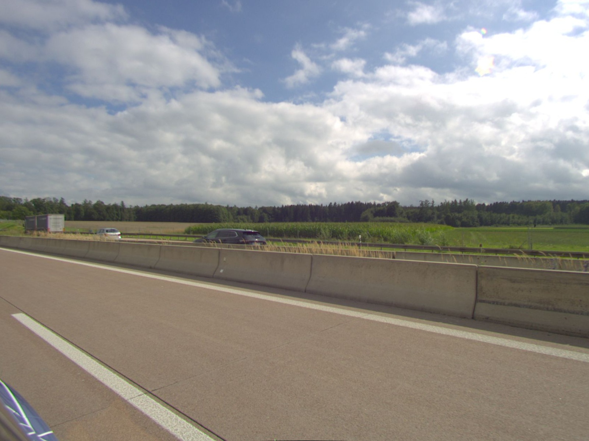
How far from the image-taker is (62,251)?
66.6ft

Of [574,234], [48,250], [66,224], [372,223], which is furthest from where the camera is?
[66,224]

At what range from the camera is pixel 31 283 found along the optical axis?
33.0ft

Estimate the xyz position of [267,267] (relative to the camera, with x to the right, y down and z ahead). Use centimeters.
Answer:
(-65, 112, 907)

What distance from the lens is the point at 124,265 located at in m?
14.4

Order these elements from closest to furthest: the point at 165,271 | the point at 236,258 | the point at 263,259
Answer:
the point at 263,259 → the point at 236,258 → the point at 165,271

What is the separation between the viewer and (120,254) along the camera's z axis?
49.5 feet

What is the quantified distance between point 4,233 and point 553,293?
43756 mm

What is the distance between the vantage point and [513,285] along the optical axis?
536 centimetres

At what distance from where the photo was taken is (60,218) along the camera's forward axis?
2600 inches

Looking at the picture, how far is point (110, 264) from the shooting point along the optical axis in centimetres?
1512

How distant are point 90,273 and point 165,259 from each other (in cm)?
223

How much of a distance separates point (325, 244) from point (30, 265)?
13077 millimetres

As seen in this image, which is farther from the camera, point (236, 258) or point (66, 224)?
point (66, 224)

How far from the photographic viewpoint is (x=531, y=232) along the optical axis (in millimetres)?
29631

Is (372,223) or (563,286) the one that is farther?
(372,223)

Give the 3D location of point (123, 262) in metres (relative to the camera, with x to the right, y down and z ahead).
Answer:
(-6.64, 1.59, 14.54)

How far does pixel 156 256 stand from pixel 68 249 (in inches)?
384

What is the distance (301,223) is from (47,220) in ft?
147

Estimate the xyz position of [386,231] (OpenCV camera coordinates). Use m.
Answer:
(11.69, 1.38, 46.12)

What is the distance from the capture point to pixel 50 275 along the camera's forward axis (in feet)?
38.1

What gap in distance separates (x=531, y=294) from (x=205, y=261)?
8373 mm

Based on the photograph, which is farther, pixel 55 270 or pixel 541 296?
pixel 55 270
